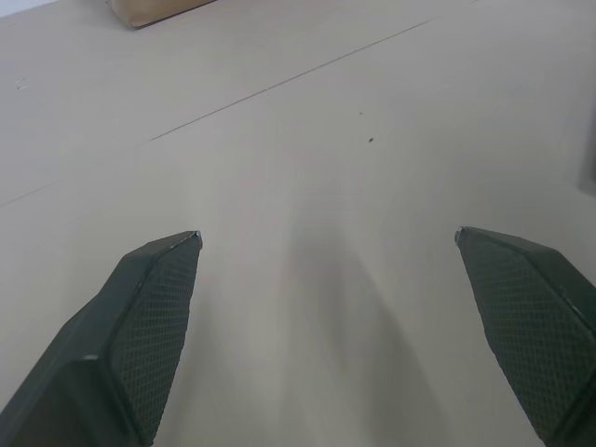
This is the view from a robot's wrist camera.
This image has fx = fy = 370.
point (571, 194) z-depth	0.162 m
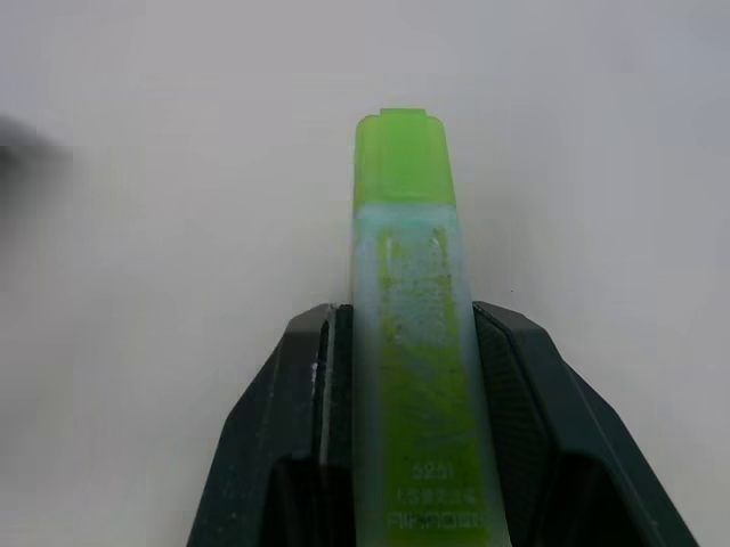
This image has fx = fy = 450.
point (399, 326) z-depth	0.084 m
